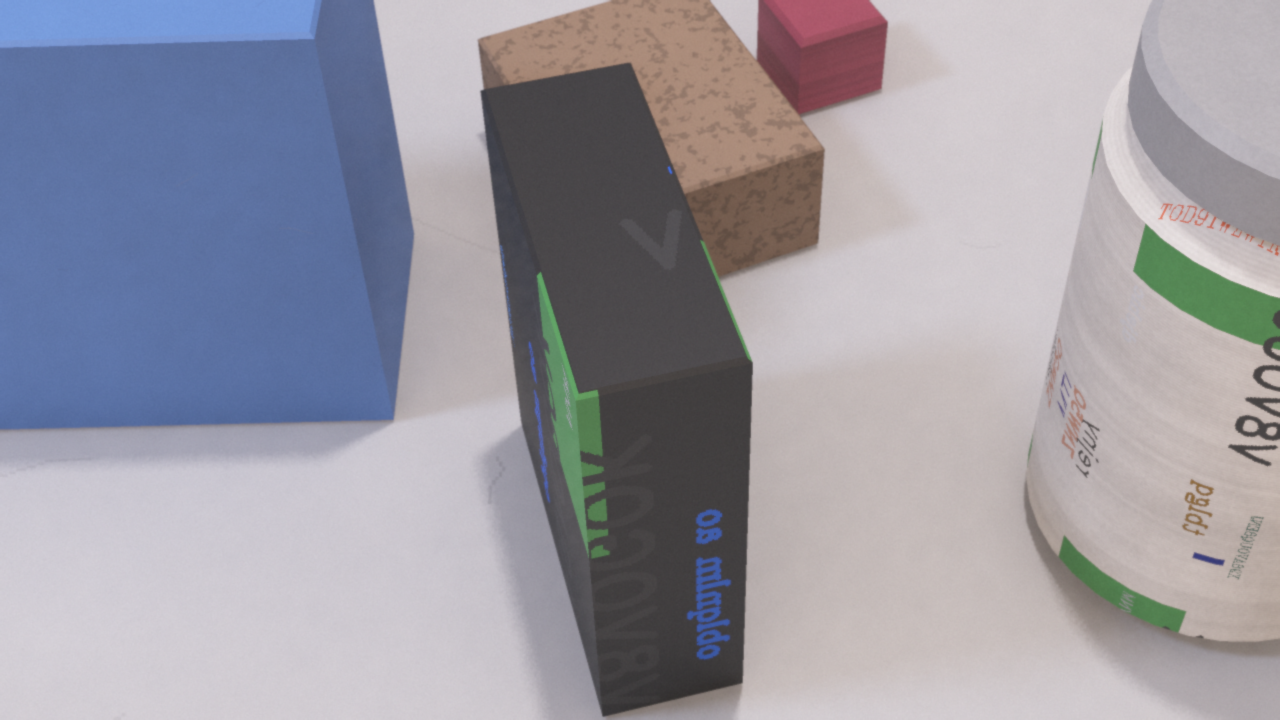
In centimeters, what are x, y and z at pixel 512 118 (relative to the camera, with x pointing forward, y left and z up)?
(28.0, 2.1, 3.9)

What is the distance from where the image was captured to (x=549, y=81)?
285mm

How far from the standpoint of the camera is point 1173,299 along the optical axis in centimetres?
25.7

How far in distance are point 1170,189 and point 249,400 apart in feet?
0.602

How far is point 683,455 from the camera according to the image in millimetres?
256

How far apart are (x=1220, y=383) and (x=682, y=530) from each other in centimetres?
8.4

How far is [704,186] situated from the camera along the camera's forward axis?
1.161 ft

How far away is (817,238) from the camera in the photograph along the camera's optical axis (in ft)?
1.246

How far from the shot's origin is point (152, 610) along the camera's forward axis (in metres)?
0.323

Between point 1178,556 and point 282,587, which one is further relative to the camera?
point 282,587

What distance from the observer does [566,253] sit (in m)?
0.259

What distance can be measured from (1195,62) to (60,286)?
0.664 ft

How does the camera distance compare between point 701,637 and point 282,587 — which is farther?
point 282,587

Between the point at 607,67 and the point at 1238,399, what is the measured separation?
11.3cm

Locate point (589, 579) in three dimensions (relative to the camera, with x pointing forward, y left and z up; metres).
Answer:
(0.275, 0.008, -0.035)

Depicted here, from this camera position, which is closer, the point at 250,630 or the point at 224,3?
the point at 224,3

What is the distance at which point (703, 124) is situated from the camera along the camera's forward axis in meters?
0.366

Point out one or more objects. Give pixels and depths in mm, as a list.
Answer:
- box (624, 383): 241 mm
